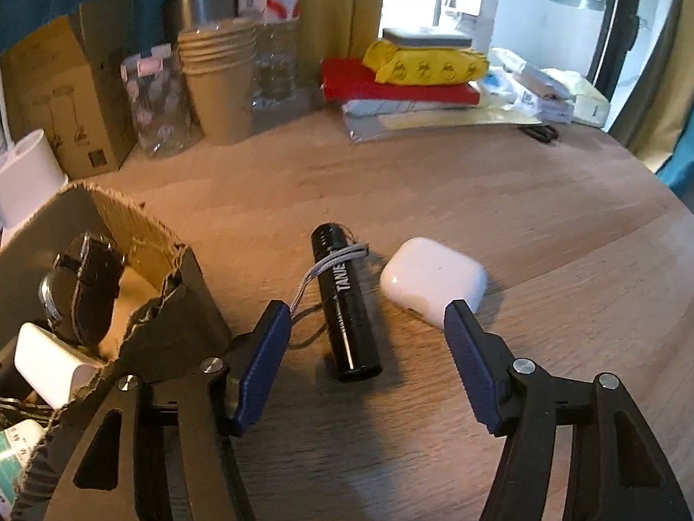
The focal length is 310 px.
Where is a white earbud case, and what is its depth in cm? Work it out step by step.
Pixel: (431, 276)
Edge pixels: (392, 256), (478, 308)
Span in the image = √((478 - 392)² + (308 - 256)²) = 100 px
Actual span ≈ 5.2 cm
Distance from the camera = focal length · actual span / span in the image = 310 · 5.2 / 100 = 16.1 cm
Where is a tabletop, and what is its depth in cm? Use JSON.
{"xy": [546, 221], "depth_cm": 21.7}
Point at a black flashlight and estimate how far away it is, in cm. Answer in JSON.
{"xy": [346, 311], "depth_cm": 13.8}
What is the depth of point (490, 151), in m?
0.289
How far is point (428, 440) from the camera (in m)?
0.109
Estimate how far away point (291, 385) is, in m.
0.125
